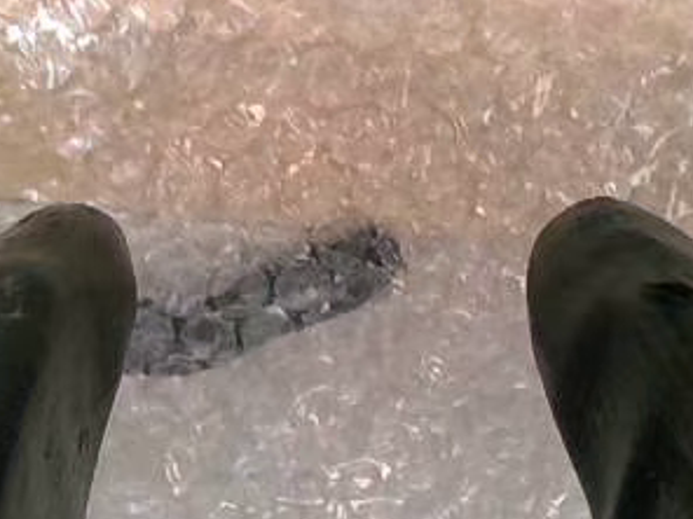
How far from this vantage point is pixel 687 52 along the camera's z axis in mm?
163

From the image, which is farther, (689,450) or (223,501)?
(223,501)

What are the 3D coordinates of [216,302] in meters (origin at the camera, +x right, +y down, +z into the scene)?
(-0.025, 0.008, 0.184)

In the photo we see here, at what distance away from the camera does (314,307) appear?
18.7 cm

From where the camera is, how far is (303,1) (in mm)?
158

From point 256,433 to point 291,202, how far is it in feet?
0.177

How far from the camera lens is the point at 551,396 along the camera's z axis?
0.101 metres

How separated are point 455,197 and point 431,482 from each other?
0.221ft

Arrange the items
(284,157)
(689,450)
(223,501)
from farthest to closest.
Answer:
(223,501) > (284,157) > (689,450)

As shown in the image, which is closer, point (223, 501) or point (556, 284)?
point (556, 284)

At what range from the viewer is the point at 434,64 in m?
0.164

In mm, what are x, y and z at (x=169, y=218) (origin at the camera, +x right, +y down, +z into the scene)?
(-33, -8, 176)

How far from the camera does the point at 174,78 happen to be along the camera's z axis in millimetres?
162

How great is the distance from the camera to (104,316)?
3.54 inches

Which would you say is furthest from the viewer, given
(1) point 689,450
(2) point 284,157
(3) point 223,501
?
(3) point 223,501

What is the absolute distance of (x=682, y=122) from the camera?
0.170 m

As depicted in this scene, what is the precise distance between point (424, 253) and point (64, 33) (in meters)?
0.078

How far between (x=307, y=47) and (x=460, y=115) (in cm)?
3.0

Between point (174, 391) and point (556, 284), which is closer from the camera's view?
point (556, 284)

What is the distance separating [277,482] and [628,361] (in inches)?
5.47

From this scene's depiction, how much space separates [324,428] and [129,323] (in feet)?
0.333

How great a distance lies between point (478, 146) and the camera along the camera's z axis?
17.2 centimetres

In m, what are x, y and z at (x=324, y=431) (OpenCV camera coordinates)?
(-0.005, 0.036, 0.202)
